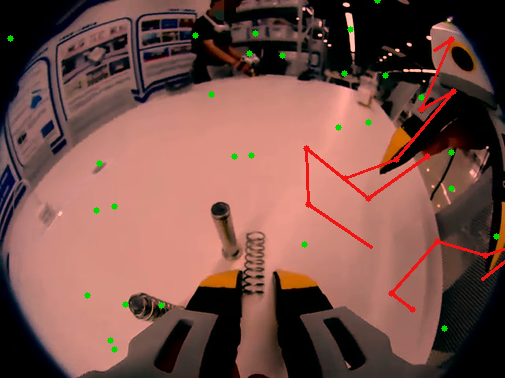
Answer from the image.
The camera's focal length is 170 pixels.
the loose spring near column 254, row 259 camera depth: 12.6 cm
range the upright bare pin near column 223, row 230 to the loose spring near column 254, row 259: 4.5 cm
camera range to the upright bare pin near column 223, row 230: 9.9 cm
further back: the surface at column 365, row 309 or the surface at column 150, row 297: the surface at column 365, row 309
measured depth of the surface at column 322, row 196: 17.4 cm
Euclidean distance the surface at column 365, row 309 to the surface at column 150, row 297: 14.8 cm
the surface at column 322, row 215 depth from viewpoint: 15.6 cm
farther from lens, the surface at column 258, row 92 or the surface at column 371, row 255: the surface at column 258, row 92
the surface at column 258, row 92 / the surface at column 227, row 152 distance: 47.6 cm
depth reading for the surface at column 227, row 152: 24.0 cm
